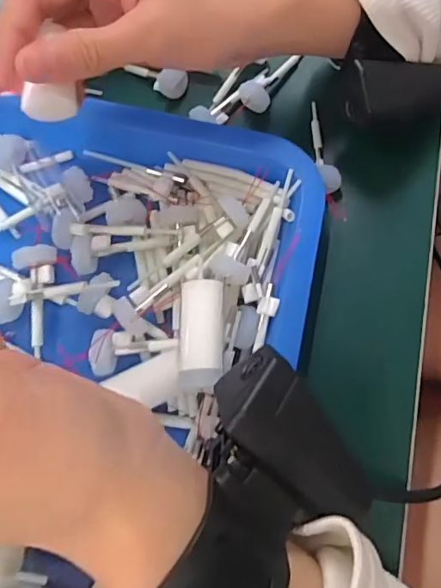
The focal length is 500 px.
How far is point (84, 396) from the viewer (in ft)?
0.598

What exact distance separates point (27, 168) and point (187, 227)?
0.103 m

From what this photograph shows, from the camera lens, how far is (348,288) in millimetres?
284

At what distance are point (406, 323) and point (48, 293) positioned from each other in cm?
18.9

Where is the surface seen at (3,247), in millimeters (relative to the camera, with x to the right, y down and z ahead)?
(-115, -30, 292)

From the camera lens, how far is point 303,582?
20.4 cm

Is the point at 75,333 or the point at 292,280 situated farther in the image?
the point at 75,333

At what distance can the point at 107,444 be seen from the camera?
177 mm

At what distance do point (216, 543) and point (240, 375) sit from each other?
0.053 m

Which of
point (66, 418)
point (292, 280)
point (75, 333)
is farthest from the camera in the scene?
point (75, 333)

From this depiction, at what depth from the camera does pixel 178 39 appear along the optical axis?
201 millimetres

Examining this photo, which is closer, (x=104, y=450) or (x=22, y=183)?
(x=104, y=450)

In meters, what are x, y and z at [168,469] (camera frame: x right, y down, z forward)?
(-0.015, 0.054, 0.191)

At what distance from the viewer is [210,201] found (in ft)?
0.911

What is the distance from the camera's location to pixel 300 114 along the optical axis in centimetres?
30.8

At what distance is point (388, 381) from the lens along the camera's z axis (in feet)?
0.899

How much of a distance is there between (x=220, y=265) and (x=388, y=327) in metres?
0.103

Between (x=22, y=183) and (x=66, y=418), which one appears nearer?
(x=66, y=418)

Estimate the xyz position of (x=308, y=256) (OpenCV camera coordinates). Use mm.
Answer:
(45, -20, 250)

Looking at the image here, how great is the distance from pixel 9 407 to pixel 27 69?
0.122m

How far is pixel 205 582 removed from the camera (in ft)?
0.580

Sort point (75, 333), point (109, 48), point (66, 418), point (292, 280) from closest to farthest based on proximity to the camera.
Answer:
point (66, 418) < point (109, 48) < point (292, 280) < point (75, 333)

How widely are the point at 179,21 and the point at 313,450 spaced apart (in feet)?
0.597
